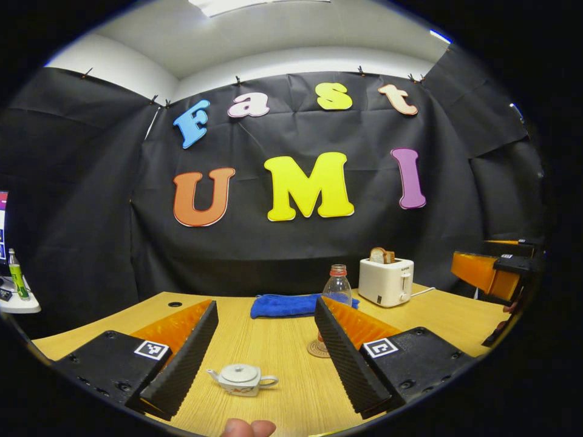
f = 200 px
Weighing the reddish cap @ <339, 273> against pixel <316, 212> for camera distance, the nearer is the reddish cap @ <339, 273>.
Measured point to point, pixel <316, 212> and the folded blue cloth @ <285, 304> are 0.40 metres apart.
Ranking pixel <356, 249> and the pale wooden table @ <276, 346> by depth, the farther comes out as pixel <356, 249>.
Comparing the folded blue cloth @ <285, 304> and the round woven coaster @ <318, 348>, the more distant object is the folded blue cloth.
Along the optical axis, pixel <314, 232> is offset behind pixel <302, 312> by 0.22 metres.
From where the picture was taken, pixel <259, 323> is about 0.47 metres away.
